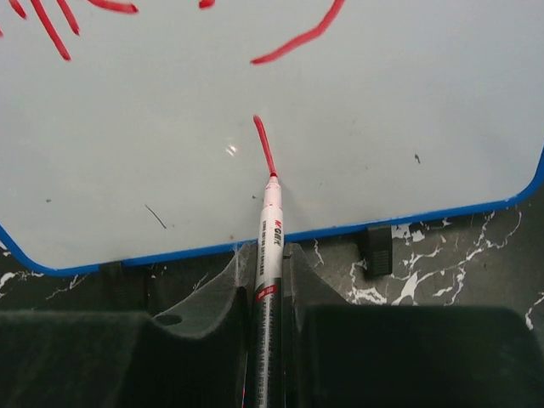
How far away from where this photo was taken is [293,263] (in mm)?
117

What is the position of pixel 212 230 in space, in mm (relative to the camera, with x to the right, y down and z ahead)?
(-33, 15, 209)

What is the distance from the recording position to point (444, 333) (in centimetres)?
3.2

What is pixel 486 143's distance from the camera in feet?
0.589

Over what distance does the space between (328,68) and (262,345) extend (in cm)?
11.6

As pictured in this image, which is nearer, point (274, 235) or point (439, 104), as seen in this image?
point (274, 235)

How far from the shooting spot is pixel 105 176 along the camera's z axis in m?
0.188

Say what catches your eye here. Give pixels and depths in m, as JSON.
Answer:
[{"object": "short red stroke", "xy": [263, 144], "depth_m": 0.179}, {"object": "white red-tipped marker", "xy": [269, 229], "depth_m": 0.145}]

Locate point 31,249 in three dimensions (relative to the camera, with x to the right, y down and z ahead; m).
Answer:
(-0.135, 0.026, 0.214)

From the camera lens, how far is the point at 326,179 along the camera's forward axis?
0.192 m

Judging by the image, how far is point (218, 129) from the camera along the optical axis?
0.174 metres

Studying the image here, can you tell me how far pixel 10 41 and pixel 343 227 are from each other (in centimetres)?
17.5

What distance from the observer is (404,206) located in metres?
0.203

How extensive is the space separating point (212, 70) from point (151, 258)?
4.57 inches

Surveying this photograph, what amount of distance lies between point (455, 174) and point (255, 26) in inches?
4.93

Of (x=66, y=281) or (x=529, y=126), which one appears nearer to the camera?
(x=529, y=126)

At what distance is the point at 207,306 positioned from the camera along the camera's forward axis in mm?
84

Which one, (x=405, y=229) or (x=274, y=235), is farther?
(x=405, y=229)
